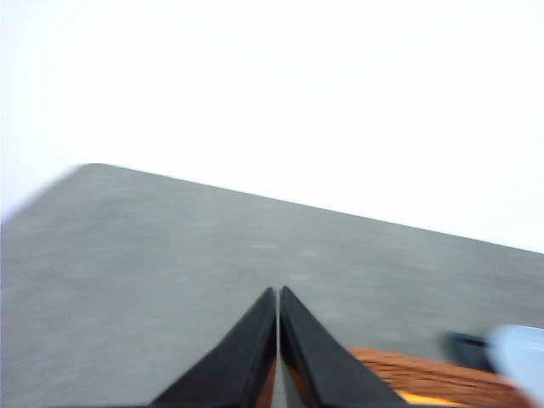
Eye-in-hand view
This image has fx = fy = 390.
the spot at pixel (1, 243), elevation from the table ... 0.0 cm
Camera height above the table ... 32.9 cm
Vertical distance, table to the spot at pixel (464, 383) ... 5.7 cm
